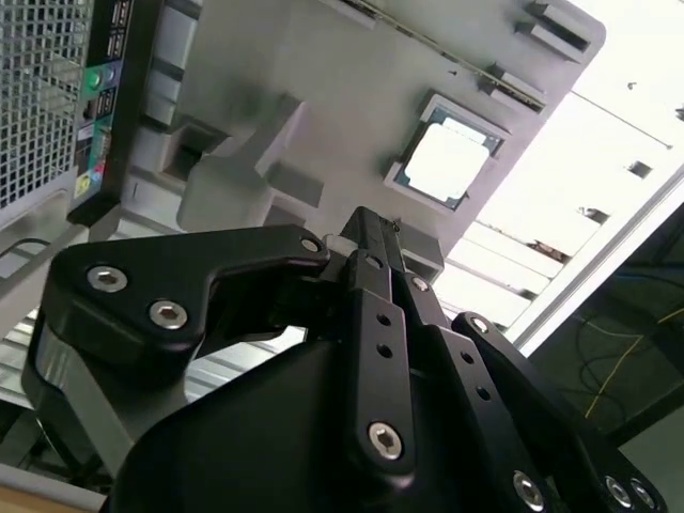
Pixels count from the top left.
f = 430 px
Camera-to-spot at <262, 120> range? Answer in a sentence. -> The spot at <262, 120> has a depth from the camera of 277 millimetres.
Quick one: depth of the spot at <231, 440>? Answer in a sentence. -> The distance from the camera to the spot at <231, 440> comes out to 61 millimetres.
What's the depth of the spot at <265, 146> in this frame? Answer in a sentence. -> The spot at <265, 146> appears at a camera distance of 188 millimetres.
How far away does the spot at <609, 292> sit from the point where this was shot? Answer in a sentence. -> The estimated depth of the spot at <609, 292> from the camera is 1261 millimetres.
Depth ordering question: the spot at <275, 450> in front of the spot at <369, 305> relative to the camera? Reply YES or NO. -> YES
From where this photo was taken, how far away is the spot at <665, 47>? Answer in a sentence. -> The depth of the spot at <665, 47> is 247 millimetres.
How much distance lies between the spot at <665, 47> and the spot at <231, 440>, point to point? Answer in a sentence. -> Measured point to point, the spot at <665, 47> and the spot at <231, 440> are 316 millimetres apart.
